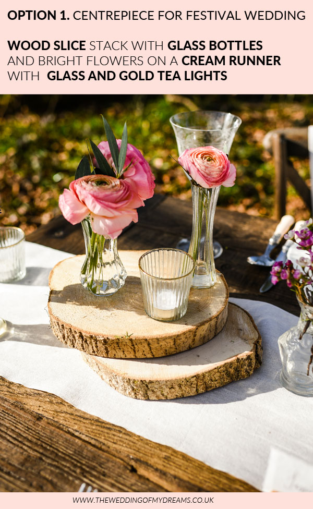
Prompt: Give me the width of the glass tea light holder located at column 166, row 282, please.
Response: ~5.8 cm.

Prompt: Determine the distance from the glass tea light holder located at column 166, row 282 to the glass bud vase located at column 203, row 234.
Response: ~11.1 cm.

